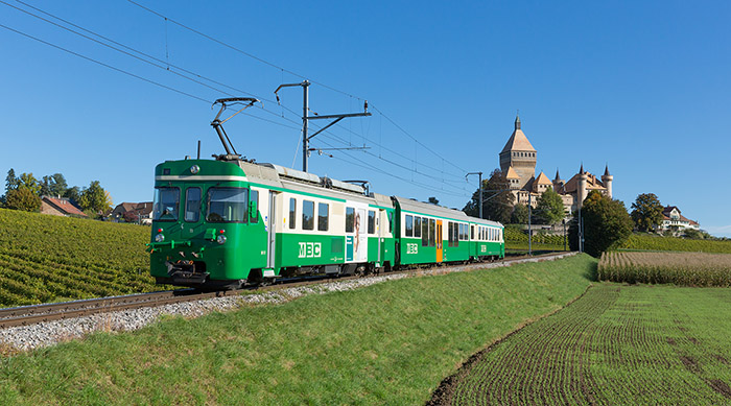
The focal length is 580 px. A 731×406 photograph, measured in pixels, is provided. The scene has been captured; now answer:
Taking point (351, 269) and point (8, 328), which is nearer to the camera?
point (8, 328)

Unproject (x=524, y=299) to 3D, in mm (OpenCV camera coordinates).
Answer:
(7691, 4640, 27875)

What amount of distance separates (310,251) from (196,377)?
941 centimetres

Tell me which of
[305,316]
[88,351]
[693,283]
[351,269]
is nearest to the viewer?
[88,351]

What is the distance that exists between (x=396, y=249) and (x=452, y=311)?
6.40 metres

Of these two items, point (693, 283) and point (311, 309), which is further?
point (693, 283)

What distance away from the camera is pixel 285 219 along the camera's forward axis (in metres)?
16.2

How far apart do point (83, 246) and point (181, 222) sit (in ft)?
91.2

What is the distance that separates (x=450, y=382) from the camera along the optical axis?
1334 cm

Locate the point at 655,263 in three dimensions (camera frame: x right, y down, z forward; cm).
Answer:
(2557, 535, 5094)

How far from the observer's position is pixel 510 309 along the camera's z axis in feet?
80.0

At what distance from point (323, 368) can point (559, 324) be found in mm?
14015

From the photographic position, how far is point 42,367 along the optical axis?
6914 millimetres

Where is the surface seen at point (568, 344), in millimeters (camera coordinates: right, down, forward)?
(6257, 4375, 17781)

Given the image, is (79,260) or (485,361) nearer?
(485,361)

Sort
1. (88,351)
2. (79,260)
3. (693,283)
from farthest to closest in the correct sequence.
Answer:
(693,283)
(79,260)
(88,351)

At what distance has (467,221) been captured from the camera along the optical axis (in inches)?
1453

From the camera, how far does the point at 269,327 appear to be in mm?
11445

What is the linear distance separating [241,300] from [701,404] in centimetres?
994

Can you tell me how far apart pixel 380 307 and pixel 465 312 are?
18.1ft

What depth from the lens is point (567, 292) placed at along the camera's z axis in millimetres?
35188

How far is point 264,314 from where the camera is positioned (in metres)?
12.0

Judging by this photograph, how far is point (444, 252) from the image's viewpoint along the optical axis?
106 ft
